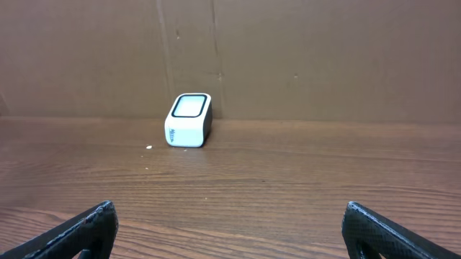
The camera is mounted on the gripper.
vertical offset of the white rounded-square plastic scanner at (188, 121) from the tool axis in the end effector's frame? 12.9 cm down
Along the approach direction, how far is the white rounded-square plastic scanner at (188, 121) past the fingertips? roughly 40.1 cm
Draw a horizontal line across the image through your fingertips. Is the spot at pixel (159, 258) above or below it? below
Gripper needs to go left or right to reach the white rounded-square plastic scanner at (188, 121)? left
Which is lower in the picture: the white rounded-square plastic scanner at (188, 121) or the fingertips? the fingertips
